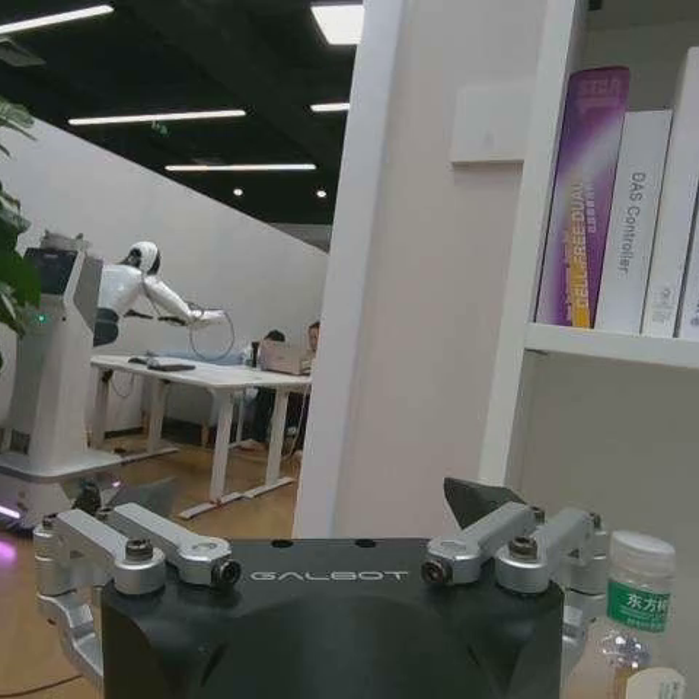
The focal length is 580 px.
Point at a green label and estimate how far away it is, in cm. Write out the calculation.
Position in the image: (637, 607)
Edge pixels: (631, 627), (640, 590)
Span in pixels = sqrt((640 - 631)^2 + (627 - 590)^2) = 38 px
Physical span: about 2.7 cm
Depth = focal length * physical span / span in pixels = 580 * 2.7 / 38 = 41.2 cm
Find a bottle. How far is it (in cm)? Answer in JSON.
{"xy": [626, 663], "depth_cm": 38.4}
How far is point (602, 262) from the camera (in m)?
0.436
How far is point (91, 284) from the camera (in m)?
2.511
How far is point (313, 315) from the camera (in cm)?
602.3
